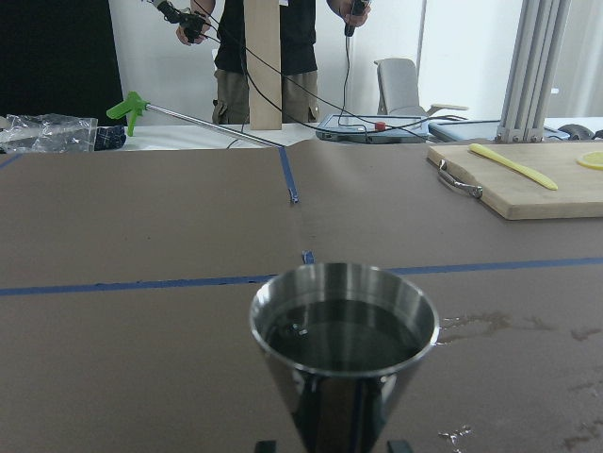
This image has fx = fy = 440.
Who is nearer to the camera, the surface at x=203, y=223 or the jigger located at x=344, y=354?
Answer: The jigger located at x=344, y=354
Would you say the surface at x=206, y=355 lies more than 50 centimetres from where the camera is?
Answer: Nope
